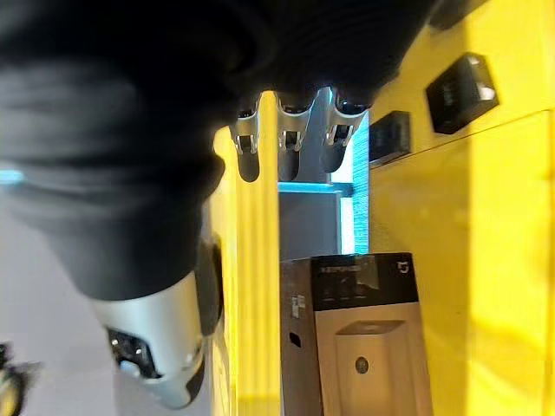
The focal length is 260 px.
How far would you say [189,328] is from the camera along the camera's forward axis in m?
0.10

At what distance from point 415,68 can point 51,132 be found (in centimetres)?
70.0

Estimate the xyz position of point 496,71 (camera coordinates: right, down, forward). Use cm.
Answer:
(37.0, -24.2, 42.8)

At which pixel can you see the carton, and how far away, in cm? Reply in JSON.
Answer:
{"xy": [364, 347], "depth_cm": 54.5}

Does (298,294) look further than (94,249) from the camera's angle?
Yes

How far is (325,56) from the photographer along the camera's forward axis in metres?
0.06

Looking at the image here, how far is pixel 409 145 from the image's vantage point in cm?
59.1

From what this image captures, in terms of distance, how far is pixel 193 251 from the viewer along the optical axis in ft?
0.27

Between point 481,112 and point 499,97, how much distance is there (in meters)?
0.03

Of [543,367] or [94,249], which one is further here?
[543,367]

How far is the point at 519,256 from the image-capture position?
402 millimetres

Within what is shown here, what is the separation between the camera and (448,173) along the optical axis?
1.654 ft

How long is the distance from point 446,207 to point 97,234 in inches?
23.15

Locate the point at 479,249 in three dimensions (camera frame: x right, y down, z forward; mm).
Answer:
(360, 53, 456)

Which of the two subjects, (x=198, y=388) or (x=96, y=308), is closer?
(x=96, y=308)

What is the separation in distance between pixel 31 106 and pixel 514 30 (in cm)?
62.8

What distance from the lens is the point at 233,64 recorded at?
0.177 ft

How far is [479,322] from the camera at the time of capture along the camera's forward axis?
463mm
